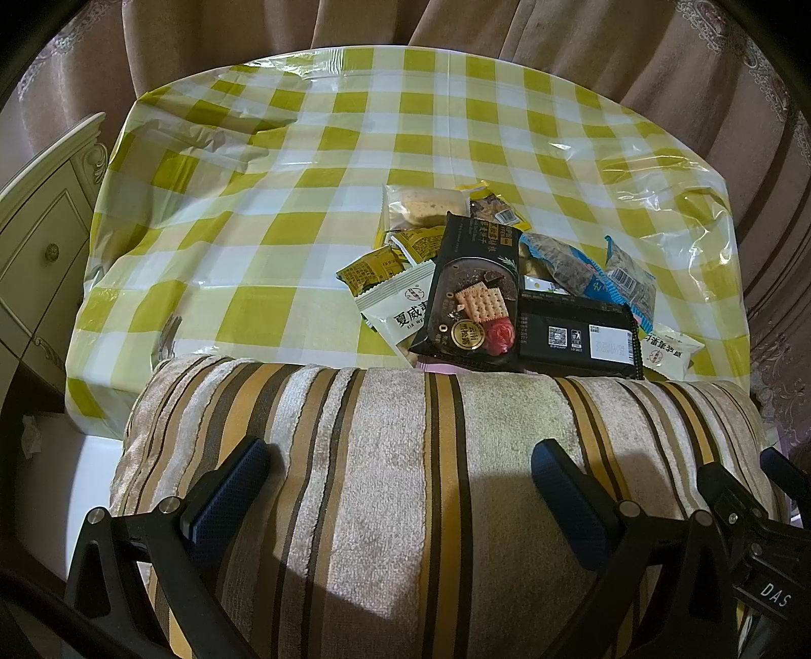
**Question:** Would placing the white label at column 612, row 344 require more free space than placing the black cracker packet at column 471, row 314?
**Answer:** no

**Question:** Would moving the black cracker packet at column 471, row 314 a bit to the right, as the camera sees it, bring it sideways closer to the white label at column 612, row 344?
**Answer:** yes

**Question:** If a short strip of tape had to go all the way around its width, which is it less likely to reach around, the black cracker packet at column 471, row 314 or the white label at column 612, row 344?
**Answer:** the black cracker packet

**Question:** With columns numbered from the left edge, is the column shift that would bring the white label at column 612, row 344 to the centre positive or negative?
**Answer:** negative

